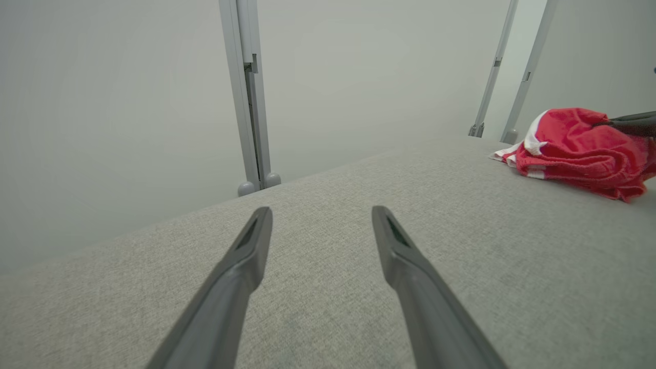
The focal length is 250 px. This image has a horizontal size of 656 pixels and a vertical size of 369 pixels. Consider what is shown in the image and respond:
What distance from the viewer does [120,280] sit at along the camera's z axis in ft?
0.589

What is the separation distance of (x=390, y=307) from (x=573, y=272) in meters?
0.154

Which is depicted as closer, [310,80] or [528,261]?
[528,261]

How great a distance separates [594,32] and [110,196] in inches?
54.31

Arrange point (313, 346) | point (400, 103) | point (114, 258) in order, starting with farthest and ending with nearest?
point (400, 103) > point (114, 258) > point (313, 346)

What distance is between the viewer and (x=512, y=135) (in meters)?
1.039

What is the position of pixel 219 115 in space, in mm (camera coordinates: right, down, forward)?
(-211, -162, 487)

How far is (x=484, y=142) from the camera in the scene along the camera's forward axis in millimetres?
510

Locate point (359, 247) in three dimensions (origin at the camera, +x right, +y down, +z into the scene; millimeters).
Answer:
(26, 40, 204)

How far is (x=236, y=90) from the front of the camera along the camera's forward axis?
0.488 metres

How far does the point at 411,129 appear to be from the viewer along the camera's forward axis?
0.877m

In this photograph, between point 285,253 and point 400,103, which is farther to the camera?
point 400,103

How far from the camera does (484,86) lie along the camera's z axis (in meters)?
1.027

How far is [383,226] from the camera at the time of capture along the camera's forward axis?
95mm

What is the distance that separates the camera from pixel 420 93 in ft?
2.672

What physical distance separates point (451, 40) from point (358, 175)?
74.7 cm

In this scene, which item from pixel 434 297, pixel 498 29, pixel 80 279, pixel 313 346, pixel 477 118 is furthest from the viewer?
pixel 477 118

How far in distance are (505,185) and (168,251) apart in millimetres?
376

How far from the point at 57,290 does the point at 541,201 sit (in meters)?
0.457

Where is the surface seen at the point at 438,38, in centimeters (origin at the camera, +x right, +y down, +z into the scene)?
(34.2, -49.1, 75.2)

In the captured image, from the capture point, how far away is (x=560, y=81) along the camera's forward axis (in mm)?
851

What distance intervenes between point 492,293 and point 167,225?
0.284m

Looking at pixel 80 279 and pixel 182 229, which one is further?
pixel 182 229
